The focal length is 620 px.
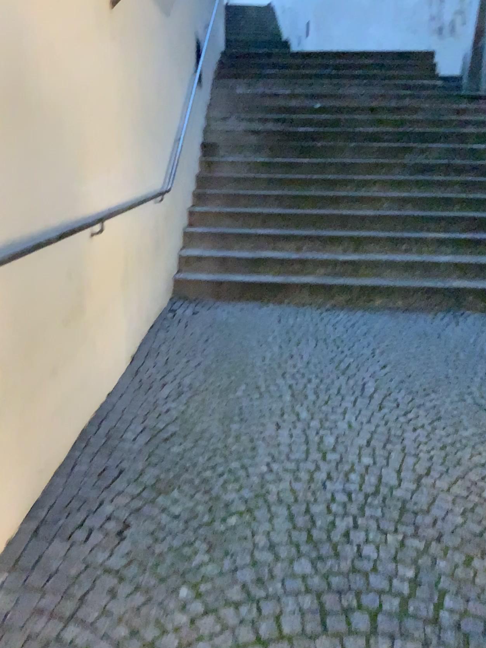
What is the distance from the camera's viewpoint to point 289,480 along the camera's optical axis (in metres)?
2.25

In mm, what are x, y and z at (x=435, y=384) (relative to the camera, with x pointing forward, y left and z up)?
(3164, -987, -308)

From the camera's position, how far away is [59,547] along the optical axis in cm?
183

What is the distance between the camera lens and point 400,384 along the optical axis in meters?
3.15

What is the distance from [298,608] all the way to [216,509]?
0.50 m

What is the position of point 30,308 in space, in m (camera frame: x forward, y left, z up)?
(1.90, 0.65, 0.05)

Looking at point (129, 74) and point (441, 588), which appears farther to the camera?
point (129, 74)

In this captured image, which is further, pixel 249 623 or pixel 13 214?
pixel 13 214

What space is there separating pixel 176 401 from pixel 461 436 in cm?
126

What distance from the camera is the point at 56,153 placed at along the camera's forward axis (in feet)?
6.79

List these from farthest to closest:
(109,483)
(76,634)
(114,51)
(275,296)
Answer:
(275,296) > (114,51) > (109,483) > (76,634)

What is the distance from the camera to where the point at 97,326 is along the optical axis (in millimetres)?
2655

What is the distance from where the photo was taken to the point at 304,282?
15.7ft

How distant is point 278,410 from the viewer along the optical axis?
2824 mm

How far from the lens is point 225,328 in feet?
13.0

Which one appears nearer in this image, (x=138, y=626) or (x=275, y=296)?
(x=138, y=626)

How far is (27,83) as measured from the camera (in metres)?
1.82

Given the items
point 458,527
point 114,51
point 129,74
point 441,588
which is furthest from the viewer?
point 129,74

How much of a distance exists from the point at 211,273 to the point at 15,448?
10.3ft

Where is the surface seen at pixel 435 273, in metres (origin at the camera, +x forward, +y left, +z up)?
(4.91, -1.54, 0.40)

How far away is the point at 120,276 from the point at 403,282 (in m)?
2.57

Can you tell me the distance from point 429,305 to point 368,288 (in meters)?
0.50

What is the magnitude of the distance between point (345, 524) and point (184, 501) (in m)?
0.53
